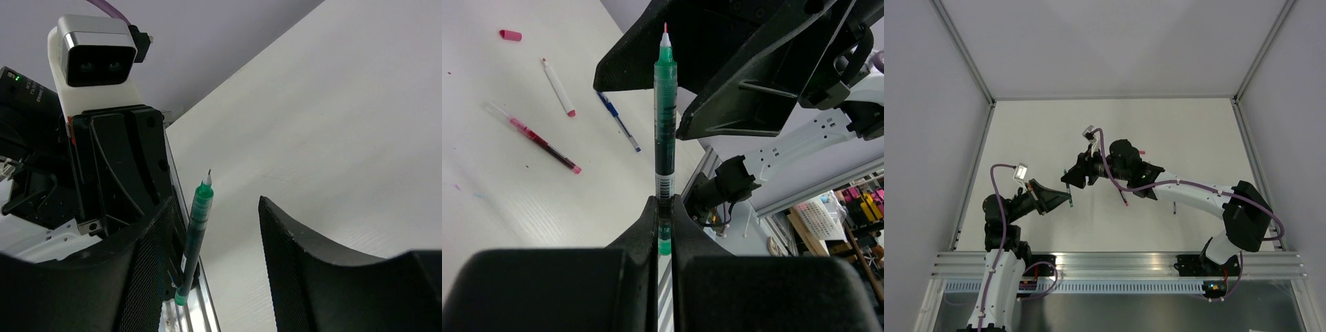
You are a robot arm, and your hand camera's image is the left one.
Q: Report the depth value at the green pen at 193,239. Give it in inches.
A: Its depth is about 5.9 inches.
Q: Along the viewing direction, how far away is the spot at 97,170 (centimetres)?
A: Approximately 18.7 centimetres.
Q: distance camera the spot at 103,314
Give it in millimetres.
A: I'd say 60 millimetres.
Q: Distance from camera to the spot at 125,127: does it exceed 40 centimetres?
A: No.
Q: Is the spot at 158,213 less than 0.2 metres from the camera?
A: Yes.
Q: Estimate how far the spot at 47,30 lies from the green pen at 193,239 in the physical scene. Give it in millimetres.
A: Looks like 499 millimetres.
